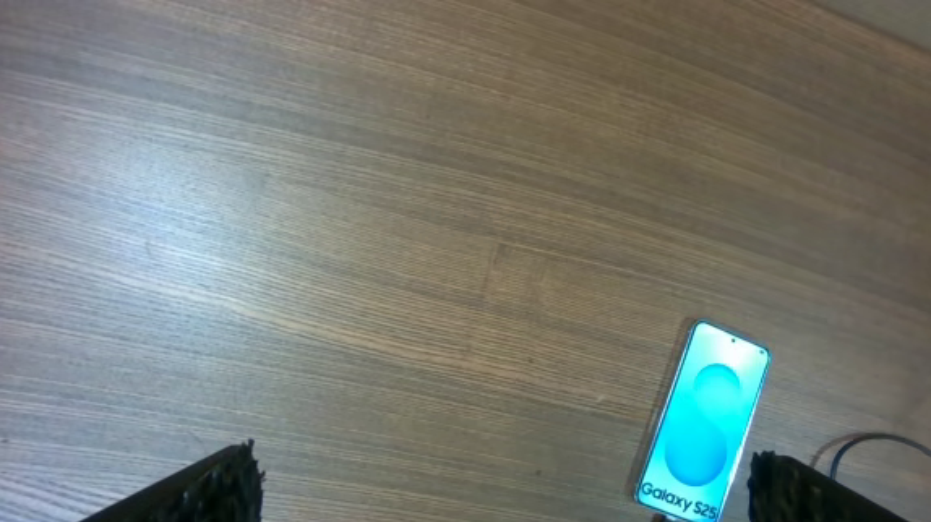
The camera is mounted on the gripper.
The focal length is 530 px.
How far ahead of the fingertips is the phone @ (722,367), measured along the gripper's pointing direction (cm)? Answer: 26.9 cm
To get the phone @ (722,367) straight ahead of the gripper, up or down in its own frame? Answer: Down
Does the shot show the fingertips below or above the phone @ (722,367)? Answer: Below
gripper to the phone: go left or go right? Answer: Right
